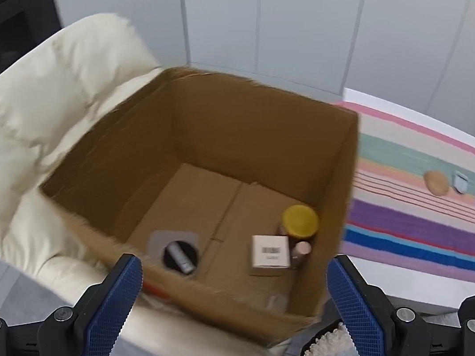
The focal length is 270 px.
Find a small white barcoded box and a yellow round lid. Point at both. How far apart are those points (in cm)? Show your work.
Small white barcoded box: at (270, 251), depth ≈ 38.1 cm
Yellow round lid: at (300, 221), depth ≈ 39.9 cm
Gap across the image ≈ 6.2 cm
Depth gap = 39.9 − 38.1 = 1.8 cm
Straight-line distance = √(gap across the image² + depth gap²) = √(6.2² + 1.8²) = 6.5 cm
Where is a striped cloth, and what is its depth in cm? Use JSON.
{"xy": [399, 223], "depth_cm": 41.6}
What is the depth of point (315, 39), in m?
1.11
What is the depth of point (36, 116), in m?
0.35
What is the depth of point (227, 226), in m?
0.46
